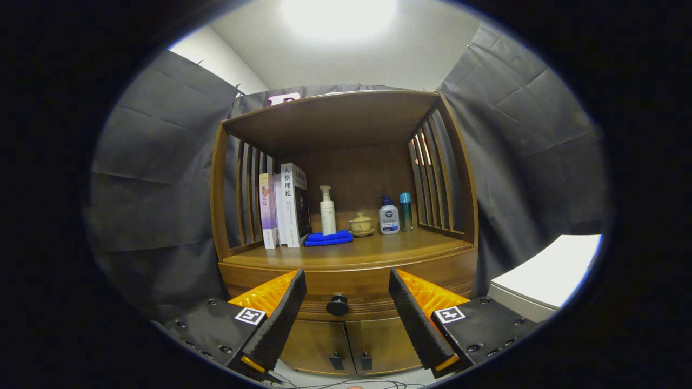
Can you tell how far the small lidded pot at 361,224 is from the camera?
approx. 55.1 centimetres

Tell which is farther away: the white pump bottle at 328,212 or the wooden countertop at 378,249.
the white pump bottle

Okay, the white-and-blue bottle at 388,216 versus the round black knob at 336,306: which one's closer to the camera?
the round black knob

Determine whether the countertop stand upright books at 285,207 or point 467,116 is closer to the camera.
the countertop stand upright books at 285,207

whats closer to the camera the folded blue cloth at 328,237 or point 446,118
point 446,118

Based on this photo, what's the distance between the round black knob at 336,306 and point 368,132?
approx. 54.0 centimetres

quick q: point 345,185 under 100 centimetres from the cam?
yes

